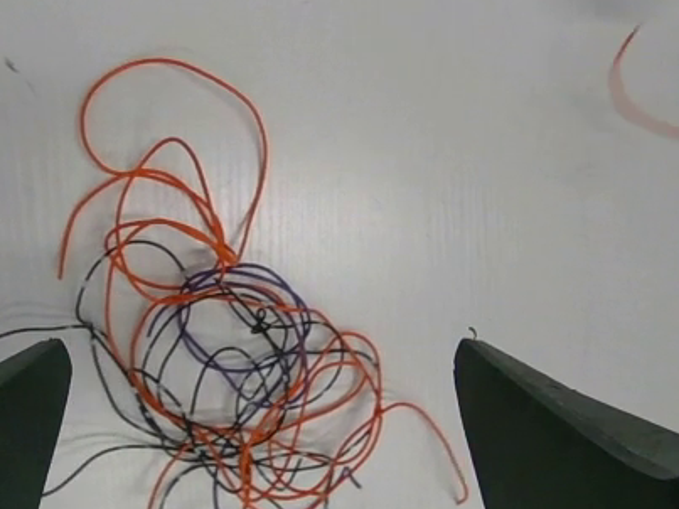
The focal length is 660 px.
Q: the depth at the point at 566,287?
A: 37.8 centimetres
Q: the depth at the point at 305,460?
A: 32.6 centimetres
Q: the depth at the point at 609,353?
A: 39.2 centimetres
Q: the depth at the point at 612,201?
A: 38.5 centimetres
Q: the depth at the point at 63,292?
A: 27.4 centimetres
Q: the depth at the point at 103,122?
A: 27.7 centimetres
